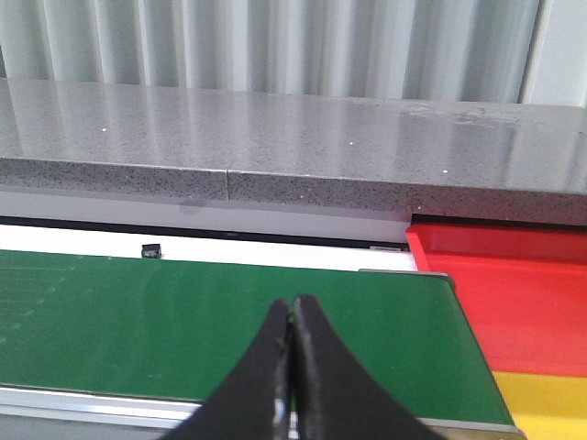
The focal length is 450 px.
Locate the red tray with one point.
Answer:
(523,294)

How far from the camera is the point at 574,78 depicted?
977 millimetres

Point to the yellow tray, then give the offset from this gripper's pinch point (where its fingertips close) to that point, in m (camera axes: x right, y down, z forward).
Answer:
(549, 402), offset (0.187, 0.110, 0.217)

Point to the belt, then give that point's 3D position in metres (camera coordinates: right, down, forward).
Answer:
[183, 321], at (-0.074, 0.078, 0.317)

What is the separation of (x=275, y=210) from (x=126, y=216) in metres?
0.195

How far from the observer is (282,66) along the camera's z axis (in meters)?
1.050

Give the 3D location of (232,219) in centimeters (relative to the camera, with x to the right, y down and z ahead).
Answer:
(-7.5, 1.3, 58.1)

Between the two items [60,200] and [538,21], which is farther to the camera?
[538,21]

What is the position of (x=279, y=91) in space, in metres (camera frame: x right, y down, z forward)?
(-0.026, -0.282, 1.079)

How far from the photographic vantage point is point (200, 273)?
14.71 inches

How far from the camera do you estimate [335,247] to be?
0.573 m

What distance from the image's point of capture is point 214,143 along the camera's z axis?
650 millimetres

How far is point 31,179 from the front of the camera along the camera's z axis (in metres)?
0.568

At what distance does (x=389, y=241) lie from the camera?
57.5 cm

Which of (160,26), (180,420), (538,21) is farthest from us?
(160,26)

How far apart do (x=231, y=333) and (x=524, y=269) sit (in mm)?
387

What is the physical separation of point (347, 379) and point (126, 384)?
22.6 cm

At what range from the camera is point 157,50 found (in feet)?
3.521

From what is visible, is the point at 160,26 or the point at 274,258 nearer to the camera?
the point at 274,258

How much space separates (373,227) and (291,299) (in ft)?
0.825
